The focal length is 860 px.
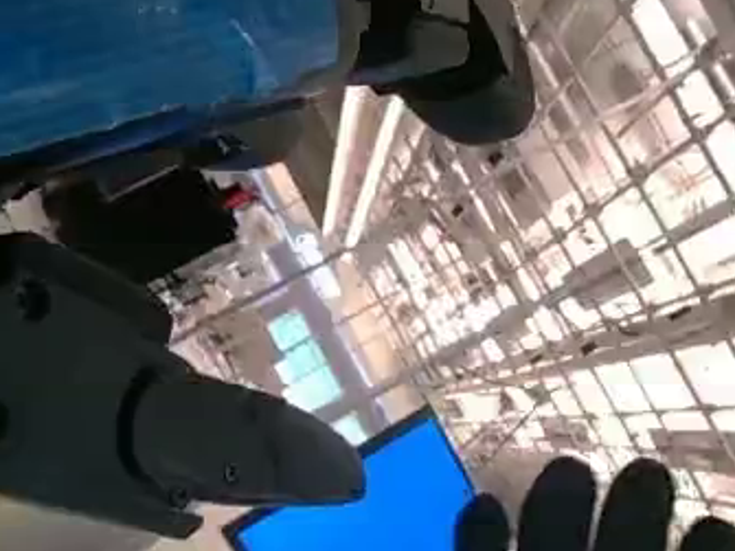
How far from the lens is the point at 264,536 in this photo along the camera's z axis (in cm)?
118.7

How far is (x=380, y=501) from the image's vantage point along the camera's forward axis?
122.2cm

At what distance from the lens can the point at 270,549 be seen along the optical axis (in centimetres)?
118.9

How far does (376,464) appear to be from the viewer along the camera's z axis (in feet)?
4.013

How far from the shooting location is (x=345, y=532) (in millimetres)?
1211

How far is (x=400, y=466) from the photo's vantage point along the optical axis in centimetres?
123.0
